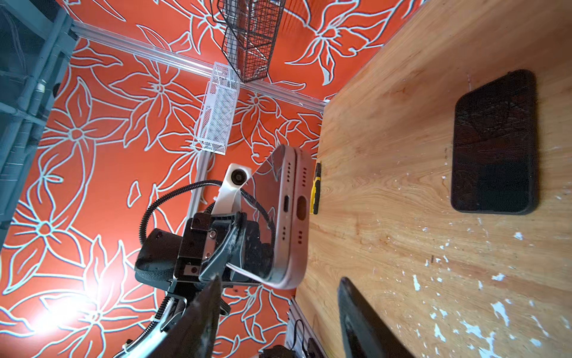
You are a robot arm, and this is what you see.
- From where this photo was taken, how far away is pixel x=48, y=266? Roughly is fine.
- It's about 0.62 m away.
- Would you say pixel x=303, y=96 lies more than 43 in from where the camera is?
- No.
